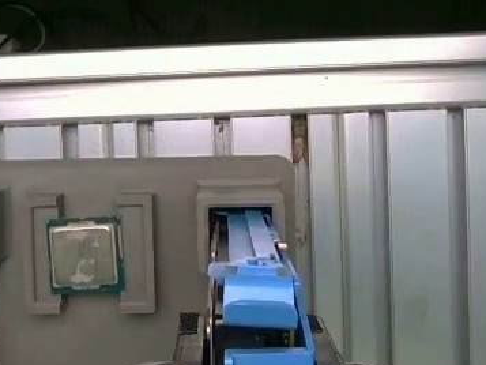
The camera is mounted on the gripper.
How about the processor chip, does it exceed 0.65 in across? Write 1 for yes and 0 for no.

1

